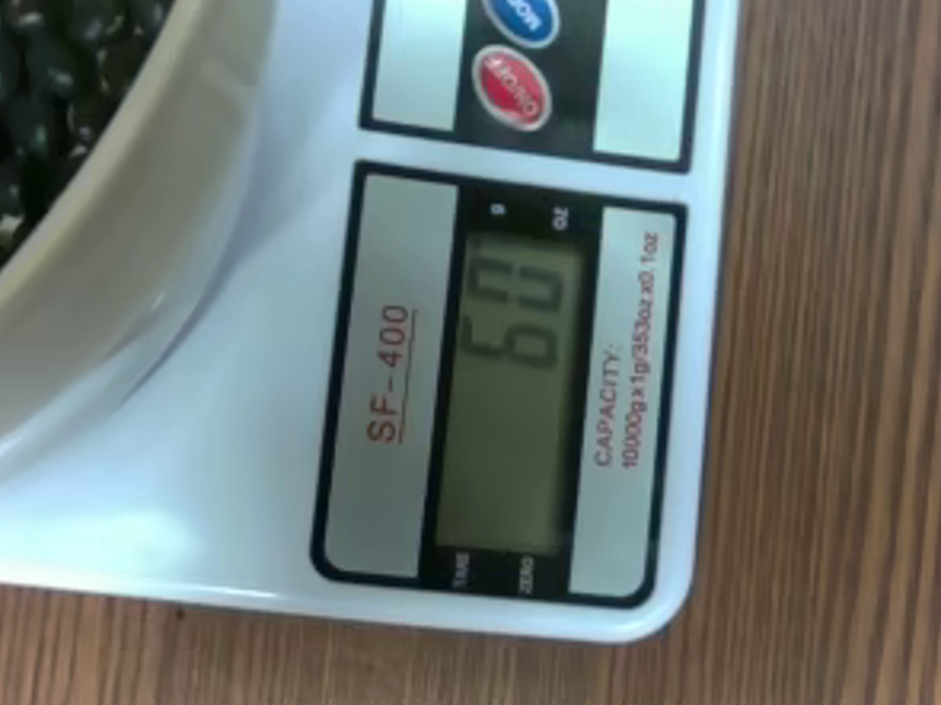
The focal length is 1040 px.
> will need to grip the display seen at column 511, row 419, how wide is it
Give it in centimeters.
Approximately 2.0 cm
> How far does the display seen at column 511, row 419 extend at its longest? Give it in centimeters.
Approximately 5.1 cm
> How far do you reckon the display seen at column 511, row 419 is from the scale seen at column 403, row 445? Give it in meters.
Approximately 0.018 m
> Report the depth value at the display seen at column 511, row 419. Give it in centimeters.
Approximately 16.7 cm
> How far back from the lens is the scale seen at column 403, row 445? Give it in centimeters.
Approximately 16.5 cm
